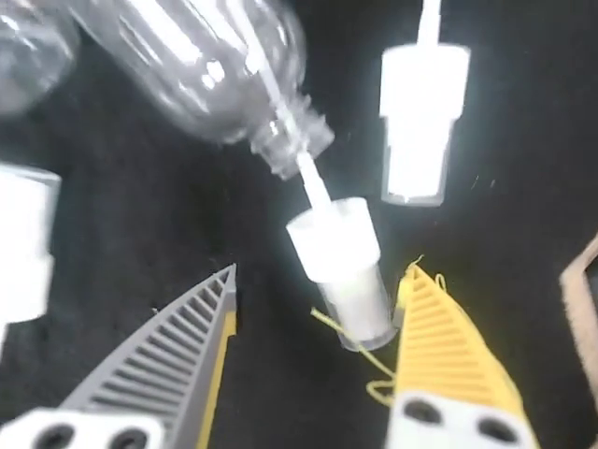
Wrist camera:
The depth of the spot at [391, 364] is 142 millimetres.
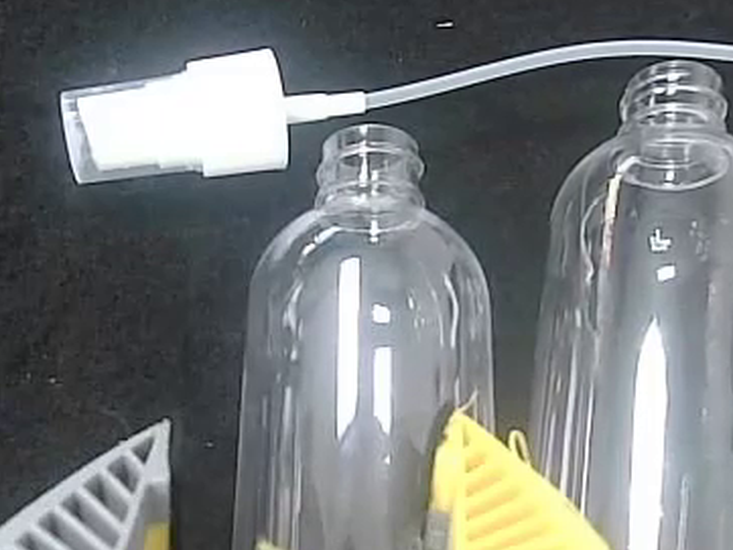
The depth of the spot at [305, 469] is 143 millimetres.
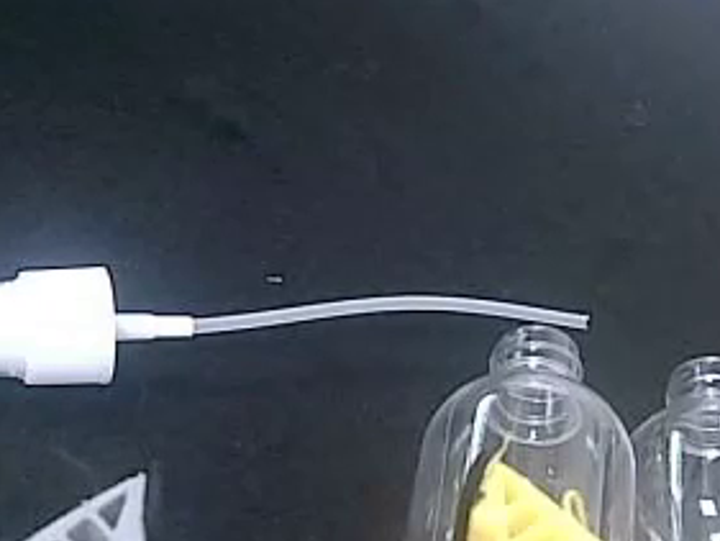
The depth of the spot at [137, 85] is 303 millimetres.
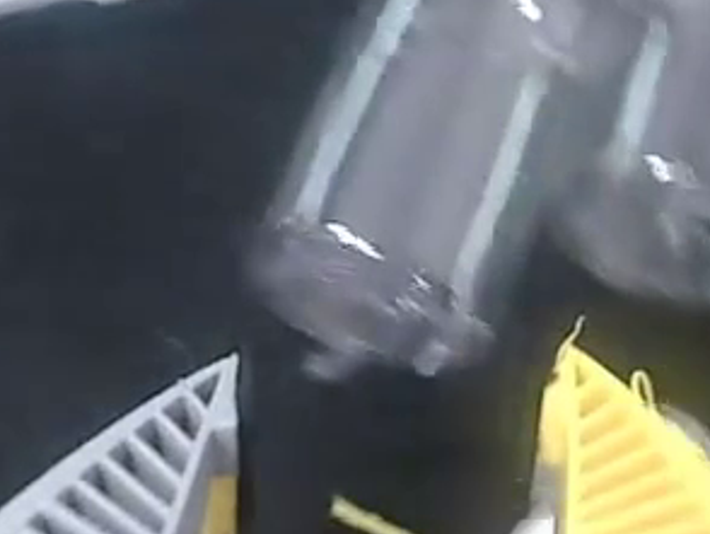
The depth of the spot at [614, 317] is 201 millimetres.
